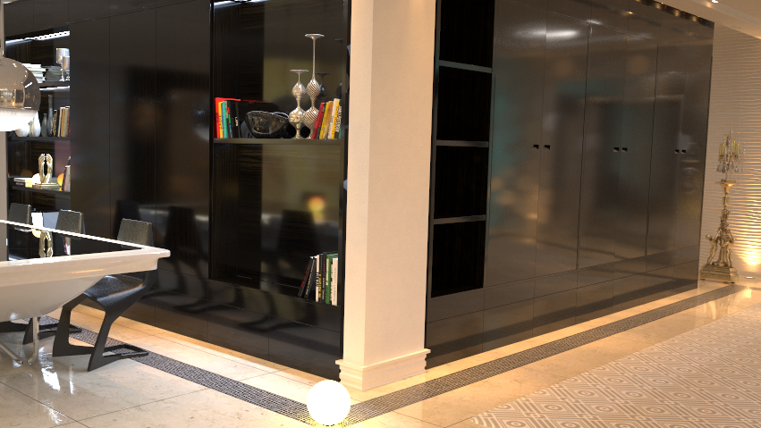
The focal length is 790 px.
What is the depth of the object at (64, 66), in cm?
698.9
